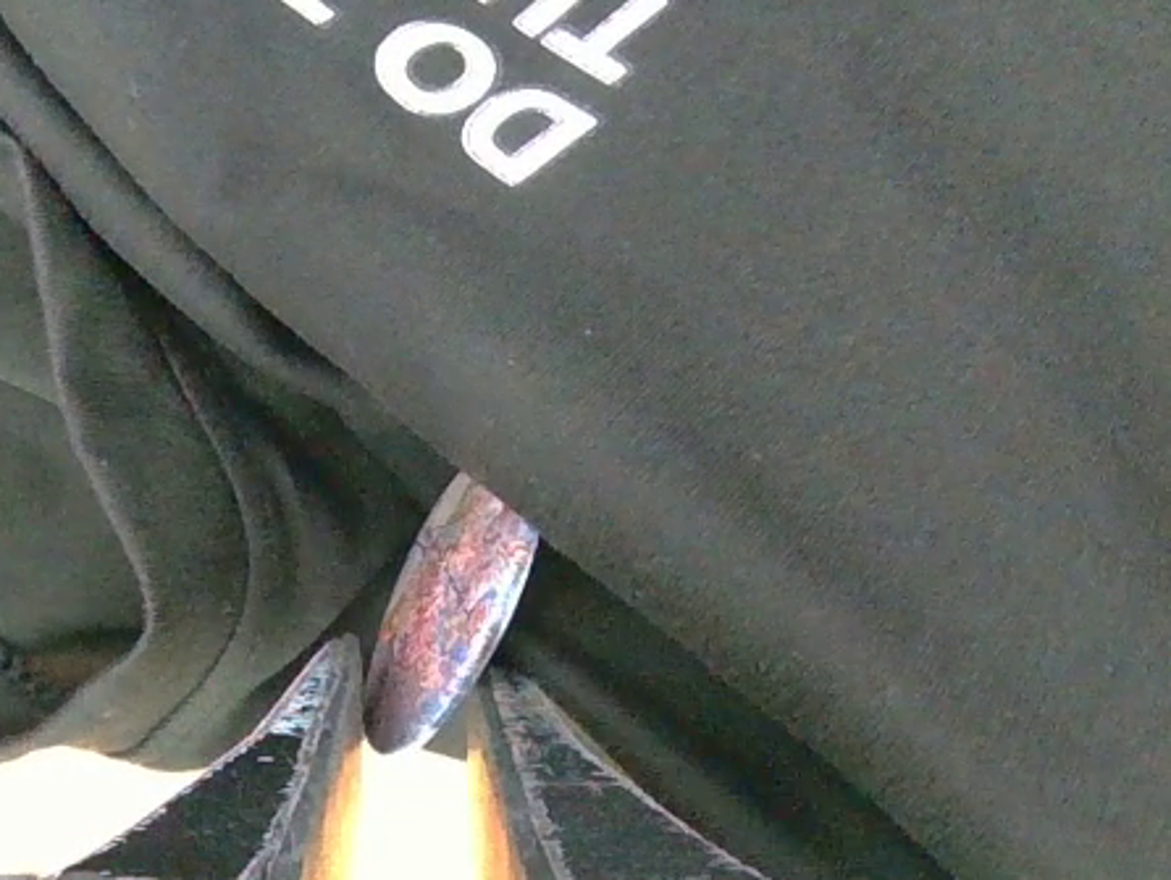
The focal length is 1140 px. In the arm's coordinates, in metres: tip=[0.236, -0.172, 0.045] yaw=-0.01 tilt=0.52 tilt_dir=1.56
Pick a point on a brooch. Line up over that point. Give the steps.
Brooch: pixel (447, 605)
Going straight down, the gripper lands at: (414, 581)
Gap right in the image ≈ 0.004 m
Gap up in the image ≈ 0.013 m, ignoring height (the point only appears below the landing spot because of the viewpoint)
Image right, in the arm's axes = (cos(yaw), sin(yaw)) = (cos(-0.01), sin(-0.01)) = (1.000, -0.010)
Image up, in the arm's axes = (-sin(yaw), cos(yaw)) = (0.010, 1.000)
Move = gap right × image right + gap up × image up = 0.004 × (1.000, -0.010) + 0.013 × (0.010, 1.000) = (0.004, 0.013) m
New position = tip + move = (0.236, -0.172) + (0.004, 0.013) = (0.240, -0.159) m
Length of the move = √(0.004² + 0.013²) = 0.014 m
Already lined up (within 0.02 m)? 0.014 < 0.02, so yes
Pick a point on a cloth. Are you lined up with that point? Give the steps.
Cloth: pixel (920, 421)
Going straight down, the gripper lands at: (414, 581)
Gap right in the image ≈ 0.055 m
Gap up in the image ≈ 0.039 m
Image right, in the arm's axes = (cos(yaw), sin(yaw)) = (cos(-0.01), sin(-0.01)) = (1.000, -0.010)
Image up, in the arm's axes = (-sin(yaw), cos(yaw)) = (0.010, 1.000)
Move = gap right × image right + gap up × image up = 0.055 × (1.000, -0.010) + 0.039 × (0.010, 1.000) = (0.055, 0.038) m
New position = tip + move = (0.236, -0.172) + (0.055, 0.038) = (0.291, -0.134) m
Length of the move = √(0.055² + 0.038²) = 0.067 m
Lined up (within 0.02 m)? 0.067 ≥ 0.02, so no
